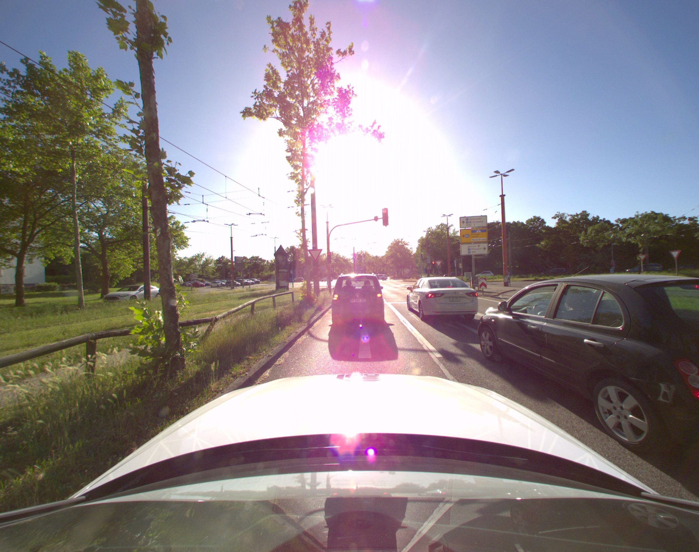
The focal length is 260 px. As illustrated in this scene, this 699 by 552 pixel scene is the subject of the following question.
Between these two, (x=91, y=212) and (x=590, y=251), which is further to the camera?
(x=590, y=251)

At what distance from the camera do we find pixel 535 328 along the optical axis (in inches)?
136

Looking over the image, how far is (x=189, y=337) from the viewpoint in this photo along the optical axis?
3.79 m

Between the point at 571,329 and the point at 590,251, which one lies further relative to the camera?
the point at 590,251

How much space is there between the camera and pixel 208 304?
16.1 metres

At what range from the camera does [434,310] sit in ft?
27.0

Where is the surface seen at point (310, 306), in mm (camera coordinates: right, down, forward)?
(-2004, 1445, 12042)

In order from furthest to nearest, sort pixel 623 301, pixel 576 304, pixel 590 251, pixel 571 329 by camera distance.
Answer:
1. pixel 590 251
2. pixel 576 304
3. pixel 571 329
4. pixel 623 301

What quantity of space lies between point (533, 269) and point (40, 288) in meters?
88.5

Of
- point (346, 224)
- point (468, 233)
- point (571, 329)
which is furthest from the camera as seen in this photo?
point (468, 233)

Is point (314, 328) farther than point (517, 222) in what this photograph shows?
No

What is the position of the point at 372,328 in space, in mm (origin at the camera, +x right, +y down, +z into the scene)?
(535, 1579, 7745)

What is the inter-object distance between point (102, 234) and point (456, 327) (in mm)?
35510

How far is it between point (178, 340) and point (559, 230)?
256 ft

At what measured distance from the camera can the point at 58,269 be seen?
54.0 m

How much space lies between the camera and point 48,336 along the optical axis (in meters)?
6.87

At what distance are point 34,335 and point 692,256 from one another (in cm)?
8607

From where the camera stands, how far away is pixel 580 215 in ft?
199

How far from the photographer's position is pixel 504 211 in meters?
29.0

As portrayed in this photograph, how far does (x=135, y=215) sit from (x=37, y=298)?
1680 centimetres

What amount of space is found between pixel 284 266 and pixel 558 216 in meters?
66.6

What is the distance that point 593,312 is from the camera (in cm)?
318

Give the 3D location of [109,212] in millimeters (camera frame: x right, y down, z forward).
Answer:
(-21730, -5429, 23205)
